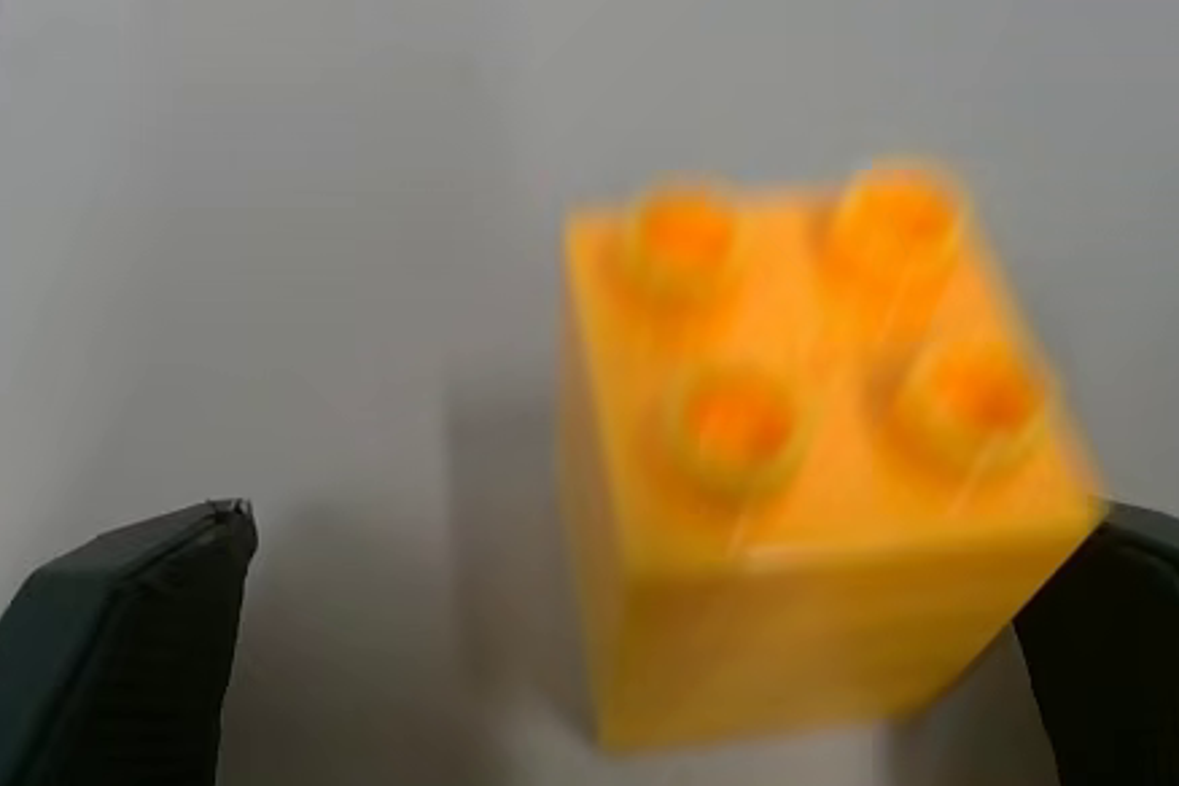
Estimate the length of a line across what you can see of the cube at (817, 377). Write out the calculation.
True size ≈ 4.4 cm
Opposite edges: (794, 195), (860, 716)
Apparent size = √((860 - 794)² + (716 - 195)²) = 525 px
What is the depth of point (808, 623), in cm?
7.8
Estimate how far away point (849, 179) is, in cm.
12.4
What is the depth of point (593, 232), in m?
0.081
